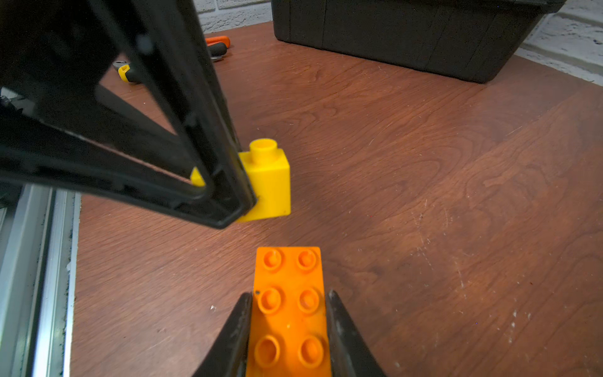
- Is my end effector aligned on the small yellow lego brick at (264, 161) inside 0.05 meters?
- No
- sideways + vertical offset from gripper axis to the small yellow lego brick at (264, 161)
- Shift 1 centimeter left and 6 centimeters up.
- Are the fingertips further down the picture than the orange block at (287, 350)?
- No.
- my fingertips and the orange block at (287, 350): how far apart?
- The orange block at (287, 350) is 2 centimeters away.
